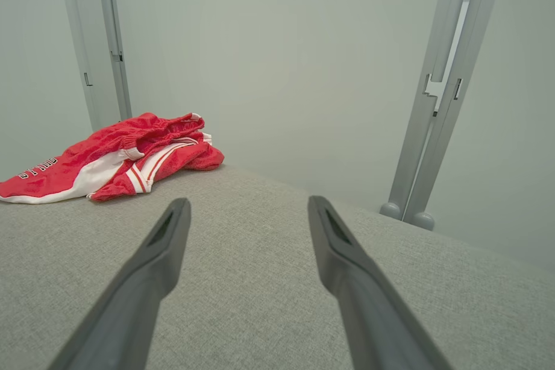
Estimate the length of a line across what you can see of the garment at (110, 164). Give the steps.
Real size ≈ 29.8 cm
Edge pixels: (7, 201), (201, 132)
Size in the image = sqrt((201 - 7)^2 + (201 - 132)^2) = 206 px
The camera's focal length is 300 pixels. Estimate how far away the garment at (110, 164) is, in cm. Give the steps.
Depth = focal length * real size / size in the image = 300 * 29.8 / 206 = 43.4 cm
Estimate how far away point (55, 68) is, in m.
0.757
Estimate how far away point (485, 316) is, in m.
0.214
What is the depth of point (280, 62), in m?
0.693
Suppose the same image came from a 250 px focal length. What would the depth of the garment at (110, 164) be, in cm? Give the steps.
Depth = focal length * real size / size in the image = 250 * 29.8 / 206 = 36.2 cm
